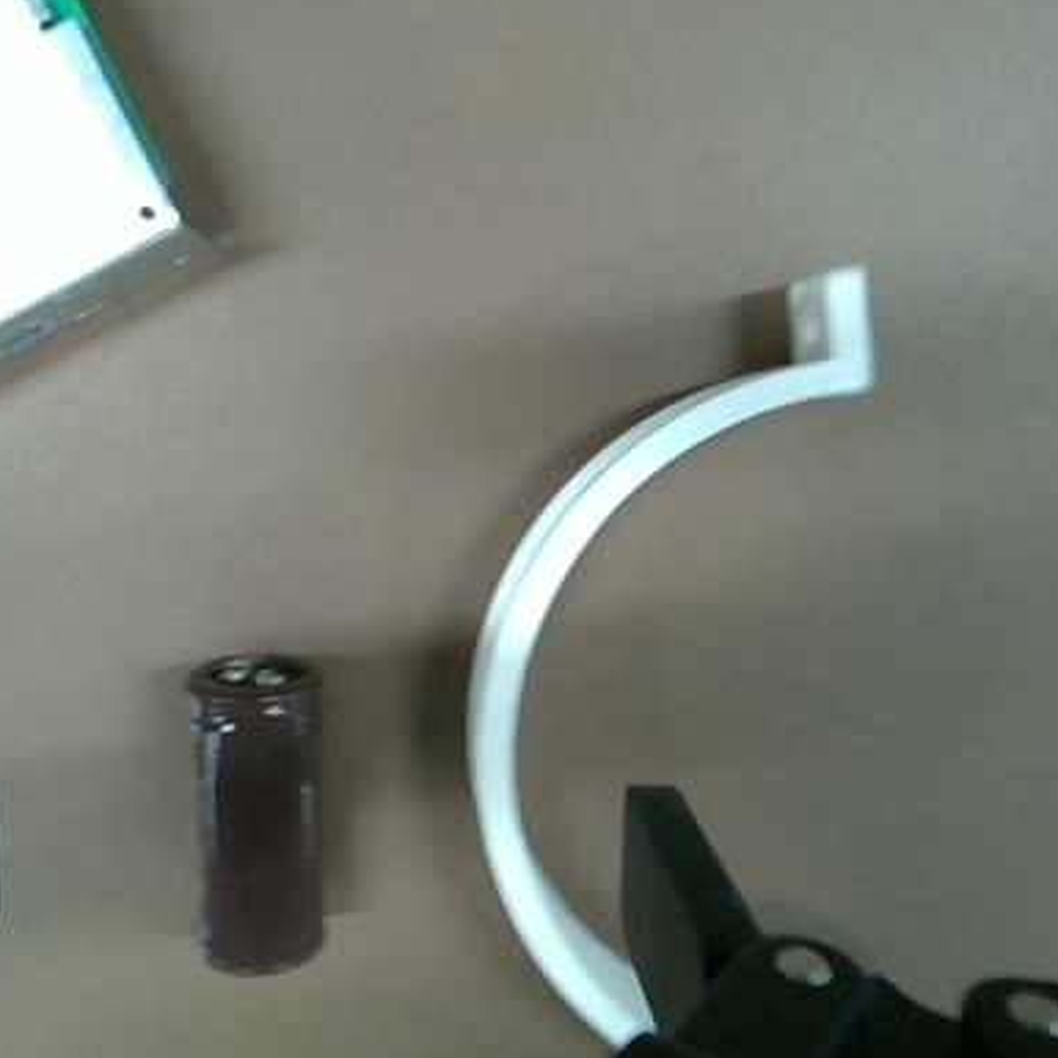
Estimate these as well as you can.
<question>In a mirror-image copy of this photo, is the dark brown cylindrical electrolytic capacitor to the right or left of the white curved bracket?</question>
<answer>Right.</answer>
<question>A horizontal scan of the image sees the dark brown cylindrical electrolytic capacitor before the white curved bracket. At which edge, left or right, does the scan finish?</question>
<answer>Right.</answer>
